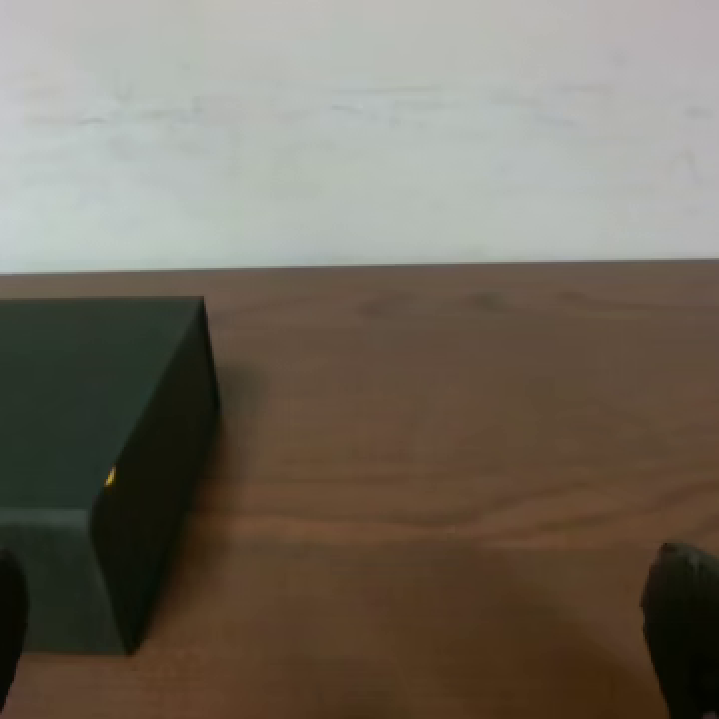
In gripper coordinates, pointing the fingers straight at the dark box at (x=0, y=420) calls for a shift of 14.4cm left and 7.2cm down.
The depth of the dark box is 28.4cm.
